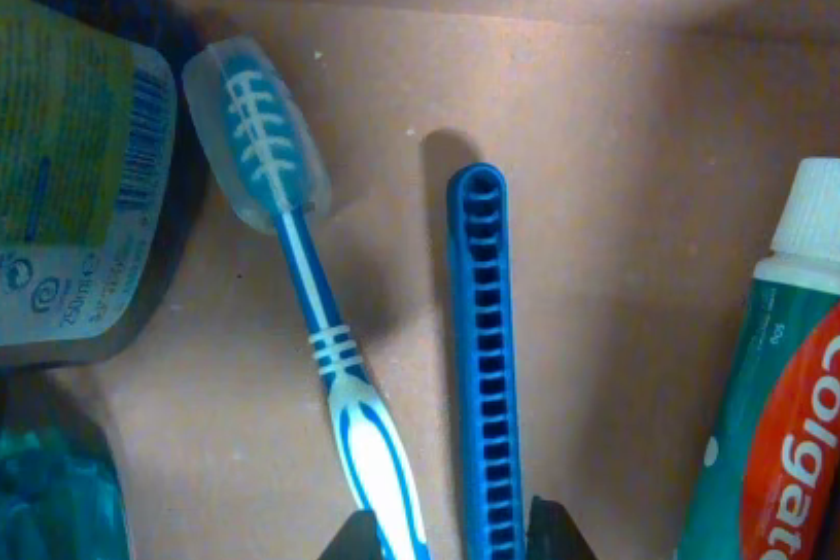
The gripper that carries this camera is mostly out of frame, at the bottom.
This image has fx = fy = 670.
tool-frame move to the toothbrush located at column 258, row 145 = 3.3cm left, then 4.5cm up, then 5.6cm forward
